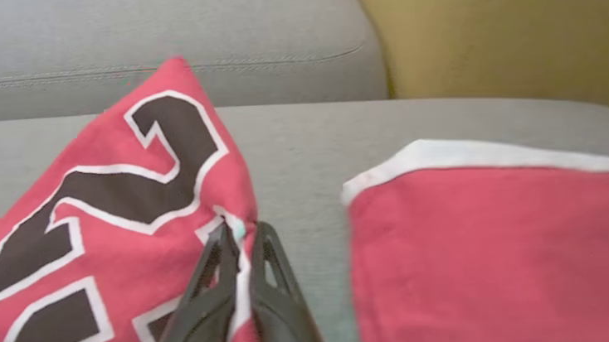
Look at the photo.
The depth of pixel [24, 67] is 0.381 metres.
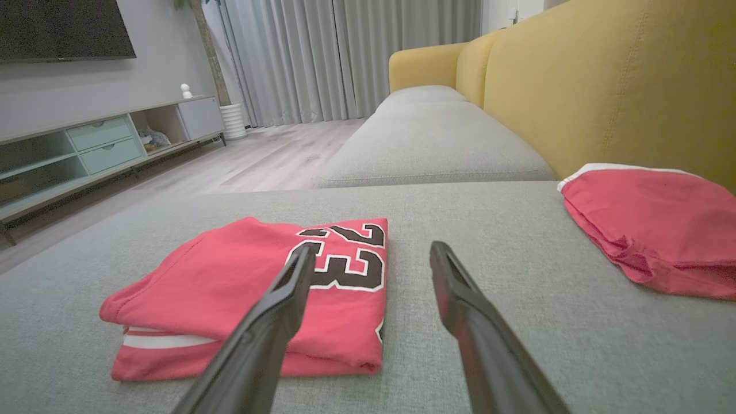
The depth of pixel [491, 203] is 0.359 metres.
